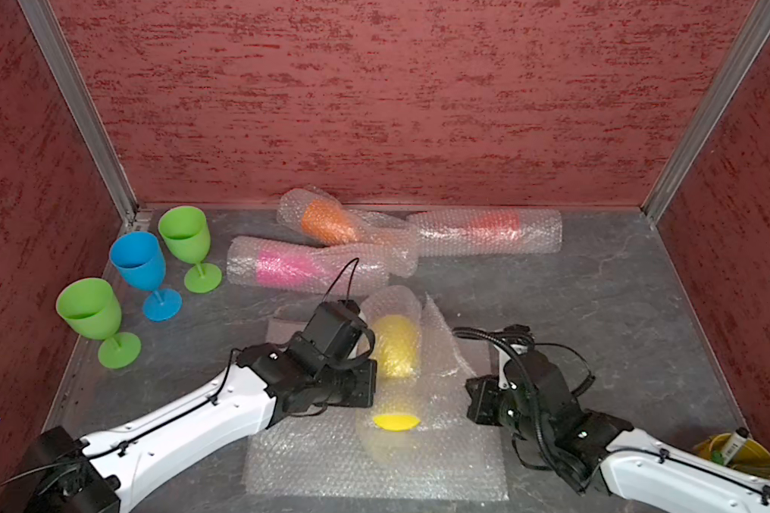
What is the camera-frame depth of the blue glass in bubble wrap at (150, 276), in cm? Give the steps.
Opposite edges: (127, 230), (172, 321)
Physical size ≈ 19.4 cm
Size in pixels = √((172 - 127)² + (321 - 230)²) = 102 px
Focal length ≈ 550 px
Depth = focal length × physical size / size in pixels = 550 × 19.4 / 102 = 104.6 cm
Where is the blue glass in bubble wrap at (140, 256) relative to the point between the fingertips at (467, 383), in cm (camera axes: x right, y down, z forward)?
-56.3, -20.3, 9.8
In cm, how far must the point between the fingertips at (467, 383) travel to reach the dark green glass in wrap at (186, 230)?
58.0
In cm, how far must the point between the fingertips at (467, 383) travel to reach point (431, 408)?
7.6
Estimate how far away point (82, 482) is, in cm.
45.9
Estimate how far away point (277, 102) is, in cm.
104.8
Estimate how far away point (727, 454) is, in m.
0.789
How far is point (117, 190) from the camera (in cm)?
120.3
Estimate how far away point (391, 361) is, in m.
0.847
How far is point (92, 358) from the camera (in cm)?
101.4
